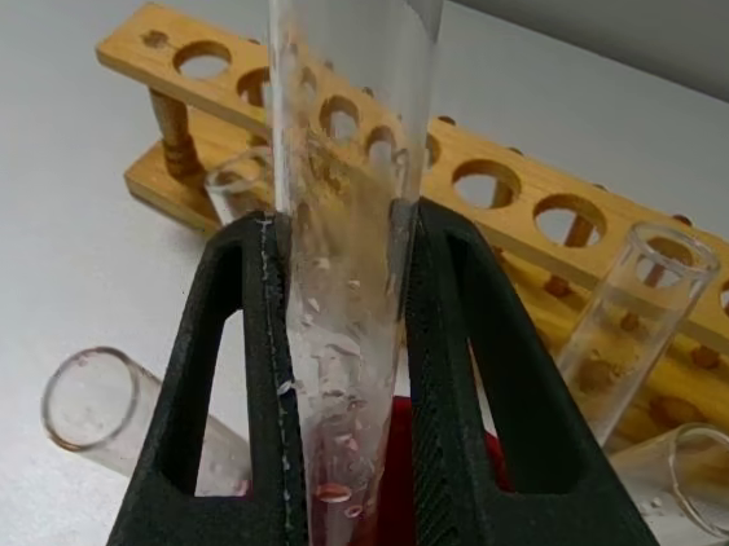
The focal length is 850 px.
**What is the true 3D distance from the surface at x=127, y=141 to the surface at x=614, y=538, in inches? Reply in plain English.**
The Euclidean distance from the surface at x=127, y=141 to the surface at x=614, y=538 measures 14.4 inches.

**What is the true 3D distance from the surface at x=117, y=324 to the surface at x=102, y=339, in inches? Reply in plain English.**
The Euclidean distance from the surface at x=117, y=324 to the surface at x=102, y=339 measures 0.4 inches.

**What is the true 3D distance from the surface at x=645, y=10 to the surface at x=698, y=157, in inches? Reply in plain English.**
The Euclidean distance from the surface at x=645, y=10 to the surface at x=698, y=157 measures 3.3 inches.

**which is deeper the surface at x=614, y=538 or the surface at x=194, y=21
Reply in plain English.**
Of the surface at x=614, y=538 and the surface at x=194, y=21, the one farther from the camera is the surface at x=194, y=21.

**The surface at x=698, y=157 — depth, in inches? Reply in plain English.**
From the viewpoint of this photo, the surface at x=698, y=157 is 16.5 inches away.

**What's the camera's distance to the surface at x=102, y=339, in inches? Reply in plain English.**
The depth of the surface at x=102, y=339 is 13.2 inches.

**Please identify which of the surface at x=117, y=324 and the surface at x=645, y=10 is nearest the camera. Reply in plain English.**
Between the surface at x=117, y=324 and the surface at x=645, y=10, the one closer to the camera is the surface at x=117, y=324.

